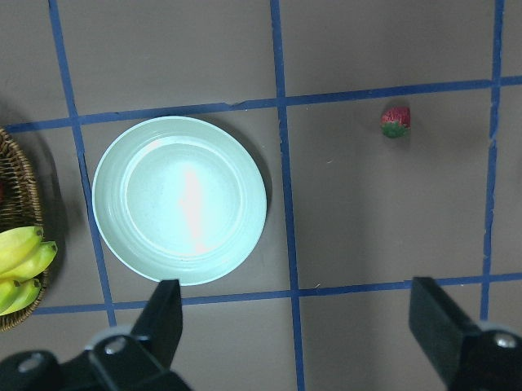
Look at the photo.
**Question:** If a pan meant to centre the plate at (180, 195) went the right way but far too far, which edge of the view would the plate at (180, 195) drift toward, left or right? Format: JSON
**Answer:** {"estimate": "right"}

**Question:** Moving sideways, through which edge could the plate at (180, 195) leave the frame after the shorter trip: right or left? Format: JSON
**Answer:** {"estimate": "left"}

